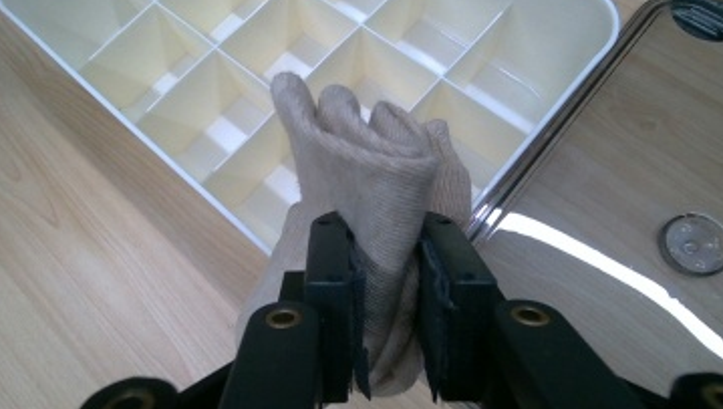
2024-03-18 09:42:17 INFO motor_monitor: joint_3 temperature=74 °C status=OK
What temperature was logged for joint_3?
74 °C

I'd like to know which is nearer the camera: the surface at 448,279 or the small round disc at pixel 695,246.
surface at 448,279

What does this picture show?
A black gripper holds a folded beige knit fabric item, possibly a glove, above a wood-grain surface with a white compartment tray and a clear, shiny-edged item.

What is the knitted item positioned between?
It is between the two black jaws of the gripper.

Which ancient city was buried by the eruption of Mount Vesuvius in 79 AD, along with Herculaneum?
Pompeii

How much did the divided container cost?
Can't tell from the photo.

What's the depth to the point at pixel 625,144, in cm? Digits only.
27.1

